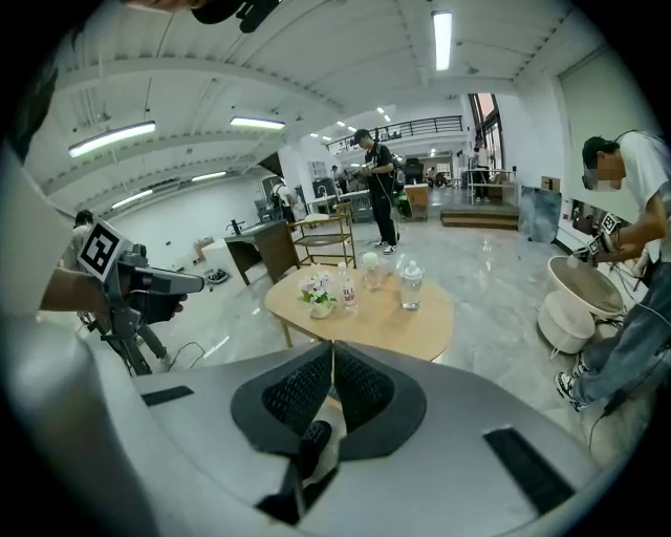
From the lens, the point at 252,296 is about 183 centimetres away.
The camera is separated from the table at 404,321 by 54 centimetres.
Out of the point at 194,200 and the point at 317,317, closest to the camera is the point at 317,317.
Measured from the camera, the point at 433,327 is 48 centimetres away.
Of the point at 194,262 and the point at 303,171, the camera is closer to the point at 303,171.
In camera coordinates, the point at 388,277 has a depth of 81 centimetres.
